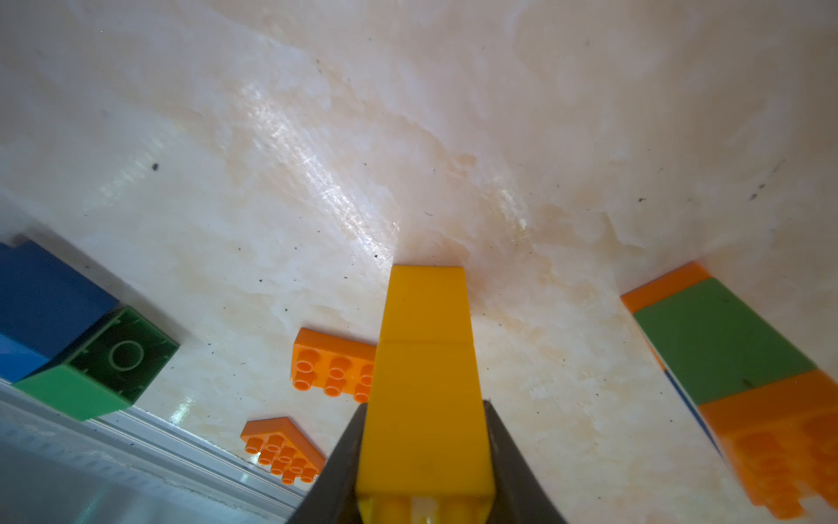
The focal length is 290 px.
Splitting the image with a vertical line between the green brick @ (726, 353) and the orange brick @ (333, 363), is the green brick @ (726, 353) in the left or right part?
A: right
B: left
A
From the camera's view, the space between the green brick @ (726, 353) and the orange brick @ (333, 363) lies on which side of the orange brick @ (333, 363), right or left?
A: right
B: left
A
